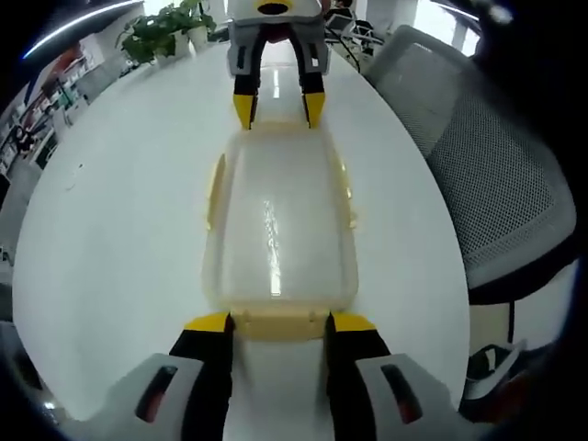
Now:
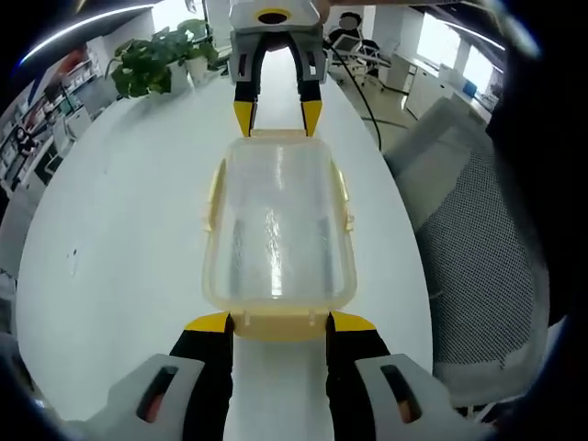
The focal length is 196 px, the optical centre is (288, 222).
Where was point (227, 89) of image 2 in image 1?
[225, 48]
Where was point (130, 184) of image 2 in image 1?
[140, 107]
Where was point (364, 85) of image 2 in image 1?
[359, 63]
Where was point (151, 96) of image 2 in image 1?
[156, 61]
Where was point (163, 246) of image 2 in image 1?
[166, 126]
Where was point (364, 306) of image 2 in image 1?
[349, 143]
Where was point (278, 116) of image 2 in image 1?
[270, 56]
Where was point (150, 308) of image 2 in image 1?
[142, 168]
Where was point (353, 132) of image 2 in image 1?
[334, 63]
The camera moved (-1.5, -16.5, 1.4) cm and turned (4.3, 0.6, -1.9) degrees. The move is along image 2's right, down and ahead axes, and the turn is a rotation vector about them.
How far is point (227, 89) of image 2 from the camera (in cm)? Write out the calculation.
Match in image 1: (225, 48)
Lens distortion: too large to triangulate
Depth ≈ 46.2 cm
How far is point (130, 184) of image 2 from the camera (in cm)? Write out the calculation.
Match in image 1: (140, 107)
Lens distortion: too large to triangulate
Depth ≈ 27.4 cm
